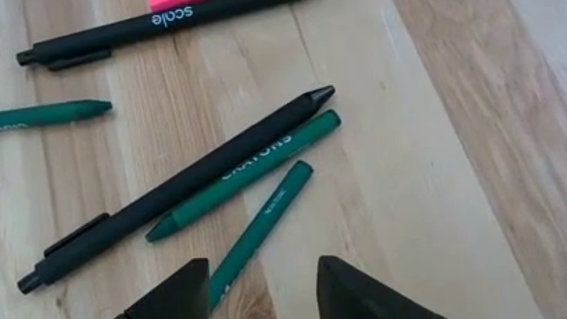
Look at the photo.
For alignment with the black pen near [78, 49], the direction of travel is left.
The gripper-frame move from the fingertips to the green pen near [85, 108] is 7 centimeters to the left, 3 centimeters up and 10 centimeters forward.
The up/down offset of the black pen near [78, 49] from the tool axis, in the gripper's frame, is 5 centimeters up.
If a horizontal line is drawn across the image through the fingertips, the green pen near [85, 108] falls above it.
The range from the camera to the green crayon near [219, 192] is 17 centimeters.
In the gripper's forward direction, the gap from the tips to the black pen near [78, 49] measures 11 centimeters.
